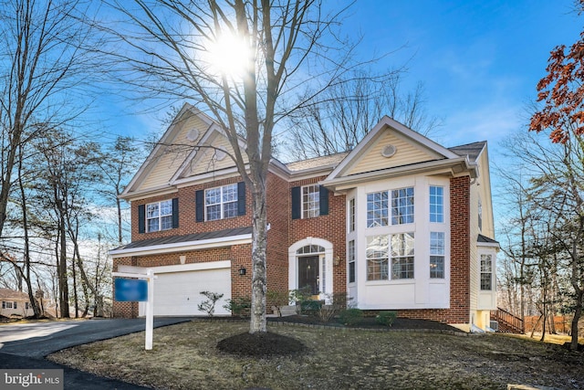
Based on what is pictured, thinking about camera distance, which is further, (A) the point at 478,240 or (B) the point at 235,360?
(A) the point at 478,240

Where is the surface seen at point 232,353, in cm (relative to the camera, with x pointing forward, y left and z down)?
(892, 116, 309)

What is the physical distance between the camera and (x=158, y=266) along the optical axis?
18.5 m

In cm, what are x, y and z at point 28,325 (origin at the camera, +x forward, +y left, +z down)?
(1445, 829, 411)

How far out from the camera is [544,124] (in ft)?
23.7

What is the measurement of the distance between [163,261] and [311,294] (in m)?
6.17

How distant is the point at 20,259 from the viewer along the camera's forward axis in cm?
2170

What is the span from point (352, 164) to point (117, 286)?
30.4 feet

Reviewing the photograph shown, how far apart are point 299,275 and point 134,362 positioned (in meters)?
9.63

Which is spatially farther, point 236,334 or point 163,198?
point 163,198

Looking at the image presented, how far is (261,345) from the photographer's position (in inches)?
358

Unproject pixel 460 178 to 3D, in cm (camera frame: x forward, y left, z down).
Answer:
(1426, -523, -51)

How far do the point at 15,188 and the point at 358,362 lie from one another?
16395 millimetres

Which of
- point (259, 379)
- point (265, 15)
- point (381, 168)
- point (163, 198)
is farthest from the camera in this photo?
point (163, 198)

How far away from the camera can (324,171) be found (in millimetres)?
17219

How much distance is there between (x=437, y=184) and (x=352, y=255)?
3.70m

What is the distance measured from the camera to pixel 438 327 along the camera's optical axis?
12.8 meters

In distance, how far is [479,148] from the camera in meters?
16.4

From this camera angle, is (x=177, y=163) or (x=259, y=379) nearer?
(x=259, y=379)

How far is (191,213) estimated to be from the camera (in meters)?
18.7

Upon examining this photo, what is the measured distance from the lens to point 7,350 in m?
9.02

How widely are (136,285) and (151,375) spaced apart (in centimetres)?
214

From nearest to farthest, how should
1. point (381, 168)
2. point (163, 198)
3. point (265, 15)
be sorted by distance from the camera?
point (265, 15) < point (381, 168) < point (163, 198)
